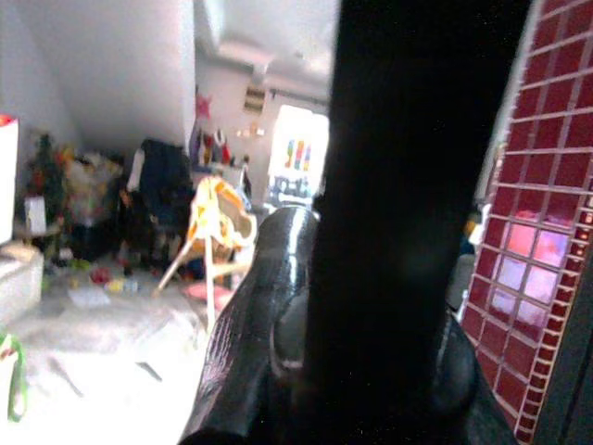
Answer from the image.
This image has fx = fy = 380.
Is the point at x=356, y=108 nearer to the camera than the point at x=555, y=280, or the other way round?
The point at x=356, y=108

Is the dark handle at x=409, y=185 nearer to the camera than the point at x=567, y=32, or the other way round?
The dark handle at x=409, y=185

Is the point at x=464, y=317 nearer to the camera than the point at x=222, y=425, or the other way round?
The point at x=222, y=425

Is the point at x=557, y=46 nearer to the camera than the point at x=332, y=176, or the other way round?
The point at x=332, y=176

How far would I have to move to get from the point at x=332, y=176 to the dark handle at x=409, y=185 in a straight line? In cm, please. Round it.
1 centimetre

